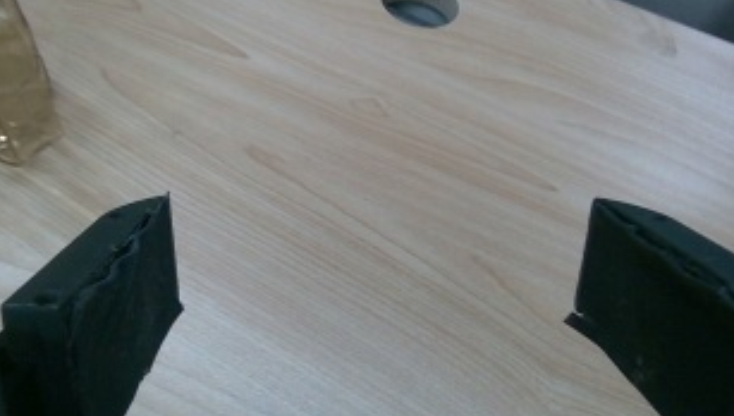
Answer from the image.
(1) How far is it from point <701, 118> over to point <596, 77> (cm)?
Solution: 6.2 cm
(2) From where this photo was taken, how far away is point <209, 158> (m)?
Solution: 0.239 m
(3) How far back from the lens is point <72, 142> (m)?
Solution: 0.231 m
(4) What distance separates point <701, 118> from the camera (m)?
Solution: 0.309 m
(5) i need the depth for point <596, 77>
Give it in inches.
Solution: 12.3 in
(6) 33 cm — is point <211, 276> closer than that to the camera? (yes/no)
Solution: Yes
